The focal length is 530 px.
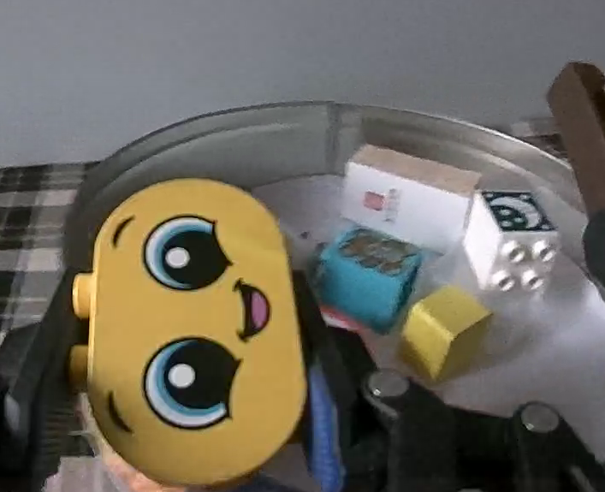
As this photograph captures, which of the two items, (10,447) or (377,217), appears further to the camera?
(377,217)

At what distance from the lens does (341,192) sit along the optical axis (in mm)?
334

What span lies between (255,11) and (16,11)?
0.560 ft

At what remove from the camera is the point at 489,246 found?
227 mm

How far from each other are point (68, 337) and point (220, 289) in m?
0.030

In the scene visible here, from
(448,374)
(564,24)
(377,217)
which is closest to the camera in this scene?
(448,374)

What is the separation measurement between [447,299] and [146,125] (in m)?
0.260

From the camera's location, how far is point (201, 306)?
9.4 cm

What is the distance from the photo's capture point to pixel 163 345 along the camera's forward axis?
8.9cm

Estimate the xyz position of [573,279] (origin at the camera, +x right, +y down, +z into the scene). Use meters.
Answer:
(0.152, 0.024, 0.264)

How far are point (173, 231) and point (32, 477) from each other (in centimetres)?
5.4

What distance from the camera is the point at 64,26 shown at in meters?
0.307

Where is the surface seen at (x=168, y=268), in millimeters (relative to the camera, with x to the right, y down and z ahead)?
(-25, 4, 97)

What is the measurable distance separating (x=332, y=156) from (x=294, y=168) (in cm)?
2.6

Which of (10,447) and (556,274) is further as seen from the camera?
(556,274)

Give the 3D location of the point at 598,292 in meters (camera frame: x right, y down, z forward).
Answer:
(0.160, 0.031, 0.249)

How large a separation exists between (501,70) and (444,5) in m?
0.097

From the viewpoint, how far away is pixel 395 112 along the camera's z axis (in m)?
0.319

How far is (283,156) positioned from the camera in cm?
32.4

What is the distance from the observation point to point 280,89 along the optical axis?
38.7 cm

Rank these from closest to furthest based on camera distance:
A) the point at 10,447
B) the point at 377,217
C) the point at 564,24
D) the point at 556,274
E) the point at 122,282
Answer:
the point at 10,447 < the point at 122,282 < the point at 556,274 < the point at 377,217 < the point at 564,24

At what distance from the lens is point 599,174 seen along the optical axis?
122 millimetres

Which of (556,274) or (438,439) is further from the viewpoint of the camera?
(556,274)
